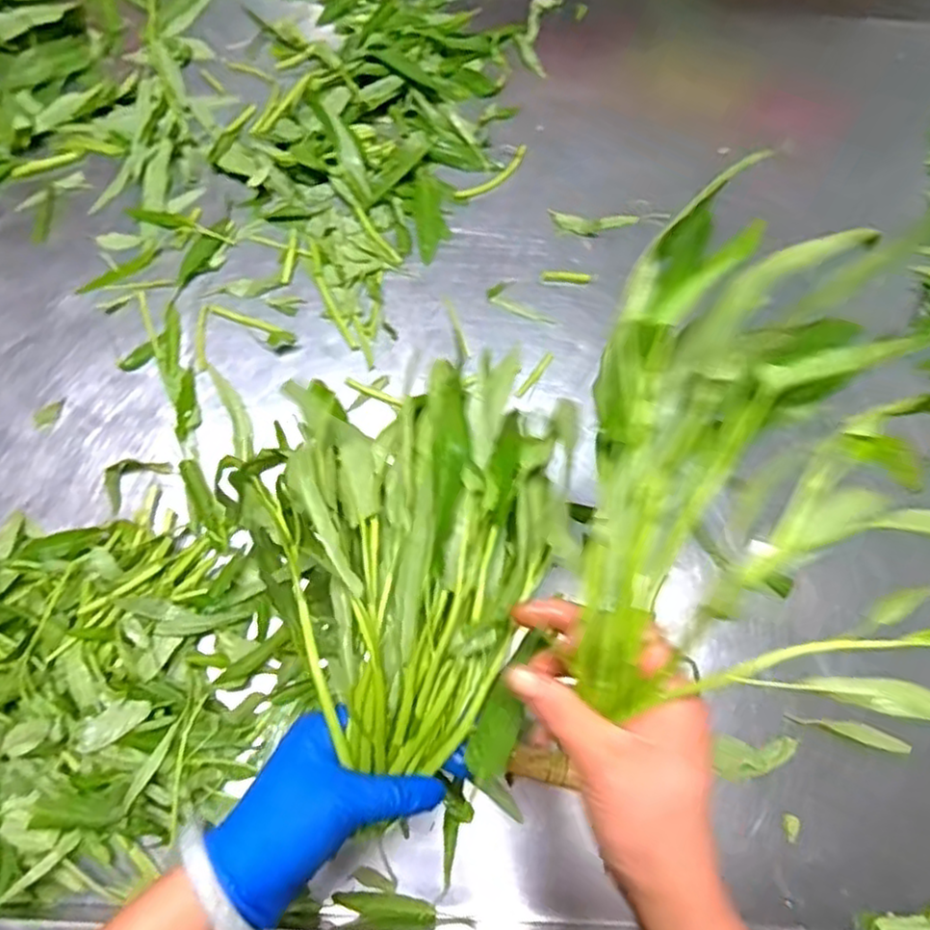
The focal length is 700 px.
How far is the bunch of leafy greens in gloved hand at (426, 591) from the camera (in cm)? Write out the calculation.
Opposite edges: (434, 365), (432, 774)
Real size ~ 22.6 cm
Size in the image = sqrt((434 - 432)**2 + (774 - 365)**2) = 409 px
Distance from the camera = focal length * real size / size in the image = 700 * 22.6 / 409 = 38.7 cm
